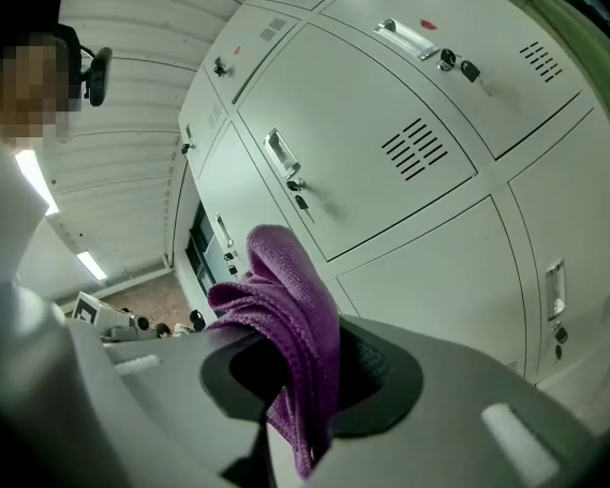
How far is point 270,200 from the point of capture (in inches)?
12.78

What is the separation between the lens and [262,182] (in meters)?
0.326

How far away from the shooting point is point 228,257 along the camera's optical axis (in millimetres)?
445

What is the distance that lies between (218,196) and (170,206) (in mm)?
2773

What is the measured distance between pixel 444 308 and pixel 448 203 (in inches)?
6.23

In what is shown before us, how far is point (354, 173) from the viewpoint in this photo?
218mm

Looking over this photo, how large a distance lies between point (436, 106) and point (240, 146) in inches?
15.37

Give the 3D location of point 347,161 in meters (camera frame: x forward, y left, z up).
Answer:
(0.218, -0.063, 0.123)

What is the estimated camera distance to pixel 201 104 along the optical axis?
411 mm

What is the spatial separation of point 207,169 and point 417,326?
2.183ft

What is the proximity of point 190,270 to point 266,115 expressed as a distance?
4261 millimetres

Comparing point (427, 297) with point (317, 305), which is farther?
point (427, 297)

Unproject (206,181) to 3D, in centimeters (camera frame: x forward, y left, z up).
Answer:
(47.0, 32.6, 19.9)

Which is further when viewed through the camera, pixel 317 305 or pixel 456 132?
pixel 456 132

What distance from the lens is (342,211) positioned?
0.245 metres

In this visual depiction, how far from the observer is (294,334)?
0.230 ft

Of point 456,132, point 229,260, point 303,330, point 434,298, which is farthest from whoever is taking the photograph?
point 229,260

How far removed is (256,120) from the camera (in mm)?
292

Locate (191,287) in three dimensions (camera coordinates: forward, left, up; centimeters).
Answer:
(337.4, 266.6, -104.4)

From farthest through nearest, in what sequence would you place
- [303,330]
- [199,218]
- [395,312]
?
[199,218]
[395,312]
[303,330]

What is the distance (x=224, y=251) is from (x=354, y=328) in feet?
1.642

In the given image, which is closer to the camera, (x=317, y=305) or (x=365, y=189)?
(x=317, y=305)

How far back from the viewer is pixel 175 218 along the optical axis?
7.925 ft
